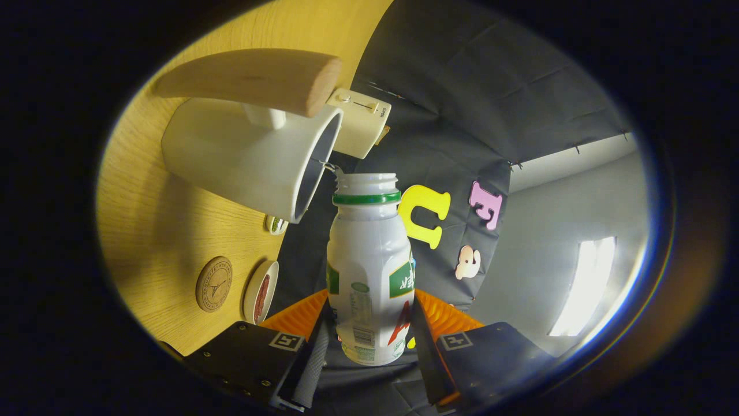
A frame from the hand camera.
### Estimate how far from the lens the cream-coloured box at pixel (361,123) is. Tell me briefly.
About 0.44 metres.

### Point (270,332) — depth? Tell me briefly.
Roughly 0.07 metres.

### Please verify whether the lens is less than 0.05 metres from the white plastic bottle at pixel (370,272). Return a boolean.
false

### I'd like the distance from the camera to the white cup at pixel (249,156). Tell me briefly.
Depth: 0.08 metres.

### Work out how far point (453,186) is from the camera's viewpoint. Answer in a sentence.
That's 1.11 metres.

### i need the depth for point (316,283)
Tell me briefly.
Depth: 0.78 metres.

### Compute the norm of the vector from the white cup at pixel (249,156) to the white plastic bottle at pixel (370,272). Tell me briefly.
approx 0.10 metres

